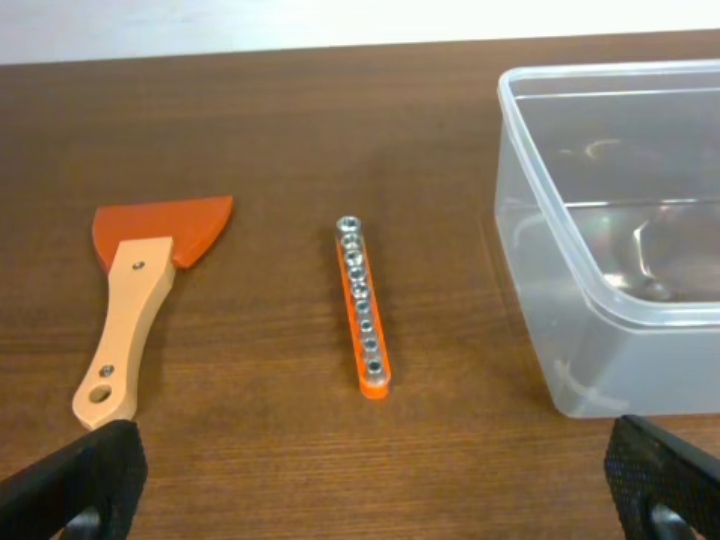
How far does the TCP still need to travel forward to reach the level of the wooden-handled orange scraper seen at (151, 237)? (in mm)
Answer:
228 millimeters
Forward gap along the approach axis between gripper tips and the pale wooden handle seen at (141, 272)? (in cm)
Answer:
19.3 centimeters
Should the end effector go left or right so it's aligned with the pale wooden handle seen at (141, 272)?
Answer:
left
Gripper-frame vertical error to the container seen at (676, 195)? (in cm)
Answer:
3.3 centimeters down
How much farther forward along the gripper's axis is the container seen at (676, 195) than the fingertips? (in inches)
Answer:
10.6 inches
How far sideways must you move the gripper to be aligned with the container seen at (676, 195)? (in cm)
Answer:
21.4 centimeters to the right
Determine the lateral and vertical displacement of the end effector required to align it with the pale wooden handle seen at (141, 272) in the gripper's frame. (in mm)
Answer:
143 millimeters to the left and 57 millimeters down
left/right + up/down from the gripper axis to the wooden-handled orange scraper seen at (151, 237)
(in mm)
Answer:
150 millimeters to the left and 49 millimeters down
